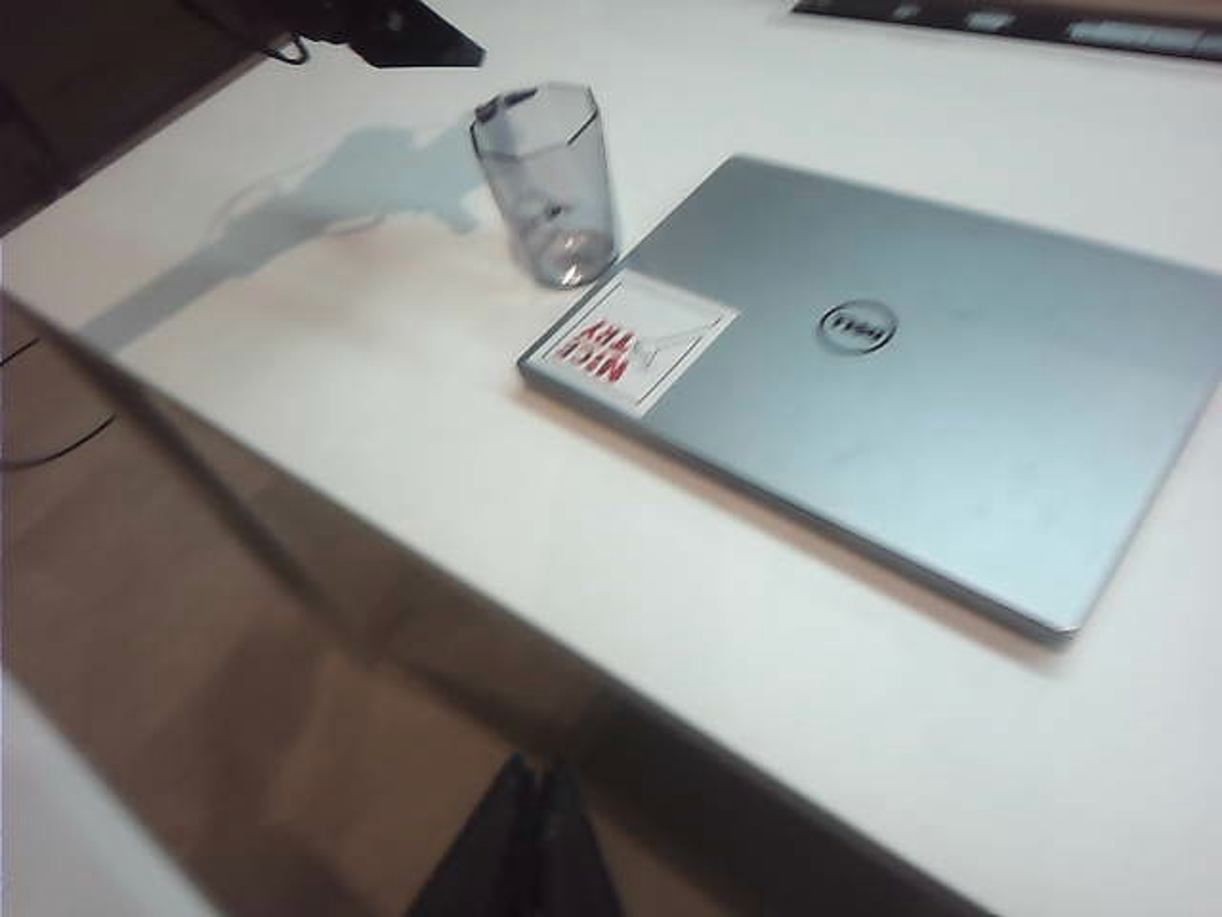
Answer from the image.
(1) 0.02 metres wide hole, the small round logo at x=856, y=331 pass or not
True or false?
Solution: false
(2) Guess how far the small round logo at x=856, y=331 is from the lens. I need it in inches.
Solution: Looks like 18.5 inches.
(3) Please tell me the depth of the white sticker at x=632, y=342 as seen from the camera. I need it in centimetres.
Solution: About 50.2 centimetres from the camera.
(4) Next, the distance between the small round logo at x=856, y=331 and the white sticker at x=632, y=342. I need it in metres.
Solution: They're about 0.125 metres apart.
